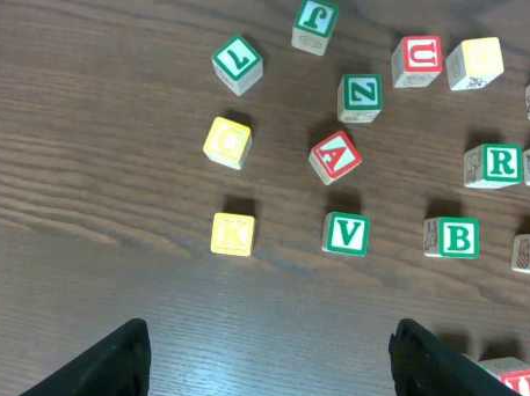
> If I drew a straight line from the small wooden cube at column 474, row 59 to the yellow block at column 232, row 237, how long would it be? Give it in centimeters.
23.7cm
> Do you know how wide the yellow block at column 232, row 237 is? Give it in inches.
1.2in
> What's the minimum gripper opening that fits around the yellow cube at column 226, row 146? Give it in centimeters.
3.4cm
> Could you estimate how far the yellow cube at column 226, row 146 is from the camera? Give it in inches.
11.5in
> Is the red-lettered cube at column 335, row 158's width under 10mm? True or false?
false
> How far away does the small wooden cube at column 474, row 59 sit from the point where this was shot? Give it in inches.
11.6in
